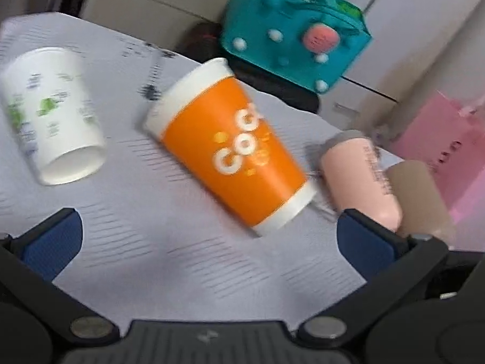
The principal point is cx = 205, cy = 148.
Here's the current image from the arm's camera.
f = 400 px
Query: Estimate where the orange cup is relative to the camera in 3D, returning x, y, z in centimeters with axes x right, y down, z forward.
Result: (-0.1, -0.2, 30.4)
Query: How many centimeters is the pink bottle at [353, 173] from the camera along each axis? The axes are x right, y down, z forward; give signed x, y, z.
Result: (15.0, 5.2, 38.4)
